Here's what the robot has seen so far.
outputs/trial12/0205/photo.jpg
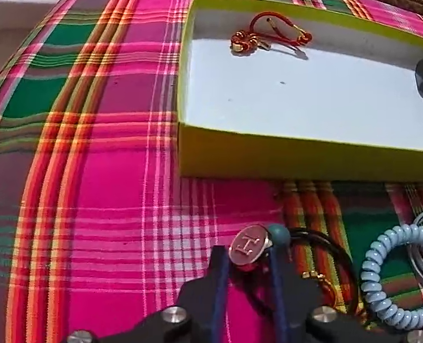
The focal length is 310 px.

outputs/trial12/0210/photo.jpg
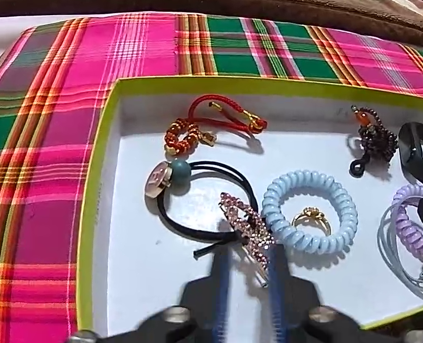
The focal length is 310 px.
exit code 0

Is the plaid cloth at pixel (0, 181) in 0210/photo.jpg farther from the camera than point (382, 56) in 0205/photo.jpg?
no

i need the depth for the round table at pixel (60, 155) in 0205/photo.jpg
~15.1 centimetres

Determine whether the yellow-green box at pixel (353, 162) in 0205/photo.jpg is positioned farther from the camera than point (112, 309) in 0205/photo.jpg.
yes

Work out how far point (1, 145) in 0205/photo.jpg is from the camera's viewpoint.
~15.0 centimetres

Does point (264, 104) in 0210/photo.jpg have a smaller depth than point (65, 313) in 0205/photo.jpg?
no

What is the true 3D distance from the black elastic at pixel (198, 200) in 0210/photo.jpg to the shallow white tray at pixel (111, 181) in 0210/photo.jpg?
~4.8 centimetres

